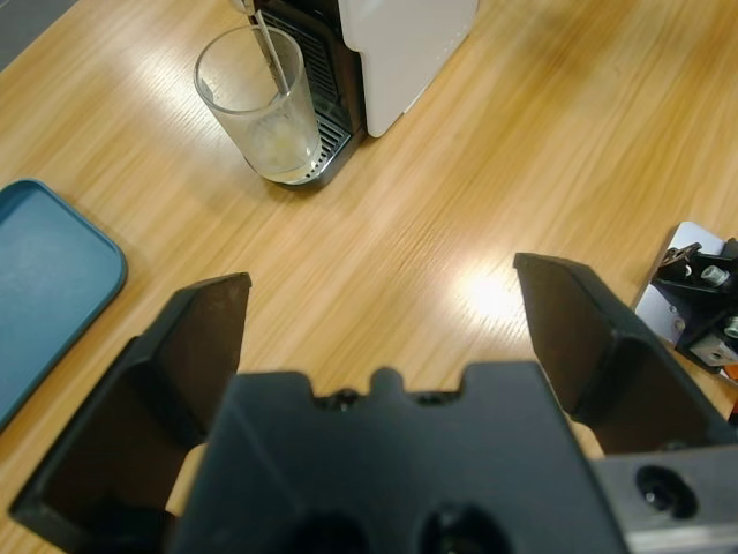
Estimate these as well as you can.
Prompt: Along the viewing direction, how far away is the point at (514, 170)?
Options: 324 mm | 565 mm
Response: 324 mm

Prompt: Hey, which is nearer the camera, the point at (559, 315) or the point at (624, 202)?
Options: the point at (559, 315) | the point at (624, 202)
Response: the point at (559, 315)

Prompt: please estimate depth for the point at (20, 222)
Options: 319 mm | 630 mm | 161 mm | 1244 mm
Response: 319 mm

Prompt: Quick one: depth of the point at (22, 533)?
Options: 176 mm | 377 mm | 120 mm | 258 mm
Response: 258 mm

